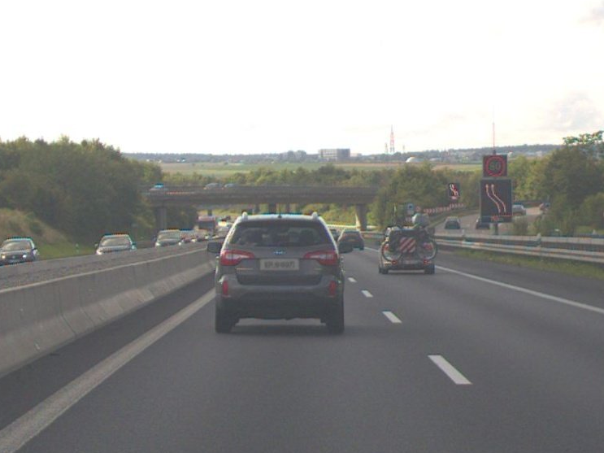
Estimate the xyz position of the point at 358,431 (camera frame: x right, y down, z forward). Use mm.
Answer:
(415, 1496, 20418)

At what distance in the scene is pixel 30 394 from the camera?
24.6 m

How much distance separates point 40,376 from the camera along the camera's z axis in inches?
1072

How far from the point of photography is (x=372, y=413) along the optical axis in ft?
74.0

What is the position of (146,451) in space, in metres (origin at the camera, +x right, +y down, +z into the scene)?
(-1.03, 1.49, 18.51)

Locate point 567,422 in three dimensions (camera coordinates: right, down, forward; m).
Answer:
(2.03, 1.49, 21.35)

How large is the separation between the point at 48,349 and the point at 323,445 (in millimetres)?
11405

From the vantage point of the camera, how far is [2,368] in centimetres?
2620

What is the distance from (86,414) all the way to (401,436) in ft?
11.1

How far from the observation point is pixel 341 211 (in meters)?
38.5

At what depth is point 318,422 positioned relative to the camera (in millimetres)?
21447

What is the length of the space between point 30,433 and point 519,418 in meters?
4.01

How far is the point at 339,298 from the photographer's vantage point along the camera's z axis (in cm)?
3783

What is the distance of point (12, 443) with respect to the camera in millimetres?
19177

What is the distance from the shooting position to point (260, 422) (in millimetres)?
21408
